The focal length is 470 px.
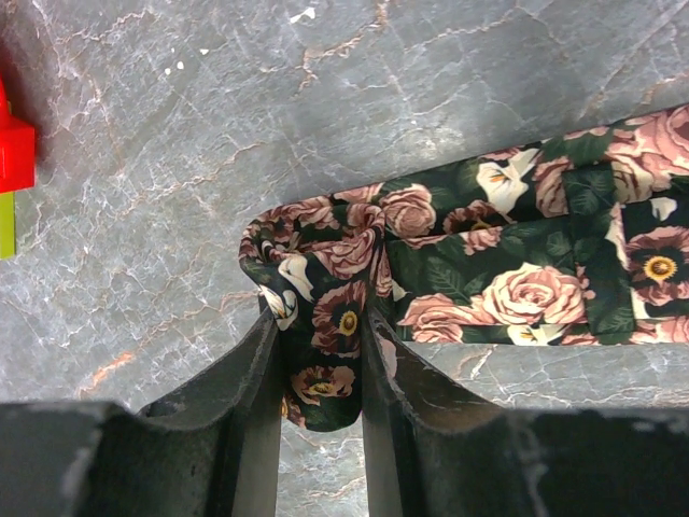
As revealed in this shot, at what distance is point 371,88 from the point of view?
154 millimetres

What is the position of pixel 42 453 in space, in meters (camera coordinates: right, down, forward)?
(-0.021, 0.013, 0.031)

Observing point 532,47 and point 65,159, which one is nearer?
point 532,47

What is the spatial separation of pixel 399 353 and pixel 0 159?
21.7cm

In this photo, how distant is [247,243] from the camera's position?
0.138m

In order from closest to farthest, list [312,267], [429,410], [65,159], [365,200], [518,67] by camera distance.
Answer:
[429,410]
[312,267]
[518,67]
[365,200]
[65,159]

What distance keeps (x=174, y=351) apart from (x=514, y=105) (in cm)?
19.8

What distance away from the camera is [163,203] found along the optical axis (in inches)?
8.30

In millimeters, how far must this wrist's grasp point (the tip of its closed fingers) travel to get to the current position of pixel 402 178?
54

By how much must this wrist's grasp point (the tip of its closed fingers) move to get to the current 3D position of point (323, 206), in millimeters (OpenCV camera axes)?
(0, -37, 12)

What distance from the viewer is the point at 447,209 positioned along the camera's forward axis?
0.152 meters

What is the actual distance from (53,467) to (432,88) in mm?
143

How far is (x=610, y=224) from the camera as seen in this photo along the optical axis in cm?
12.6

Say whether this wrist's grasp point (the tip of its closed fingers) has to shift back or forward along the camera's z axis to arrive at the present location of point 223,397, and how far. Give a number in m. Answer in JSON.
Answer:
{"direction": "back", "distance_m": 0.071}

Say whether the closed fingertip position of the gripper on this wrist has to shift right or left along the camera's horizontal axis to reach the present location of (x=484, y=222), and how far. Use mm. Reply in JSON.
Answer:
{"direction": "right", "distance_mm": 51}

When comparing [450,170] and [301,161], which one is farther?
[301,161]

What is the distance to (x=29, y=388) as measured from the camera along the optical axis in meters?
0.326

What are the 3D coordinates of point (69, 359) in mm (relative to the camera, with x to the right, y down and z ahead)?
(-176, 65, 290)

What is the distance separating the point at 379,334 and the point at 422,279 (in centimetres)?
4.8

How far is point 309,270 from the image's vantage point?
11.4 cm

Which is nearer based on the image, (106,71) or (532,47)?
(532,47)

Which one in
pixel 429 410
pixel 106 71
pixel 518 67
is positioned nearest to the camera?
pixel 429 410

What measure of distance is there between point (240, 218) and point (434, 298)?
88 mm

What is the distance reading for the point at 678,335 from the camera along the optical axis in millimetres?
133

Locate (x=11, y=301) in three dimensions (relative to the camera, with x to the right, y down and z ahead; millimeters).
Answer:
(-220, 28, 296)

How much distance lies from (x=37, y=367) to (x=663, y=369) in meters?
0.355

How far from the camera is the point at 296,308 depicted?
0.380 feet
